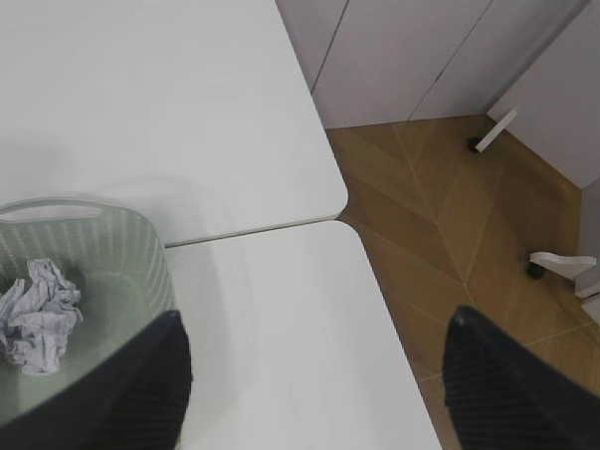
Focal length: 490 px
- Would the gripper still be short of the basket at (60, 210) after advancing 33 centimetres in the direction it points?
- no
- Give me the side offset to the basket at (60, 210), measured from the fingertips. Use cm.
- 18.5 centimetres to the left, approximately.
- left or right to line up w/ the crumpled paper at (39, 314)?
- The crumpled paper at (39, 314)? left.
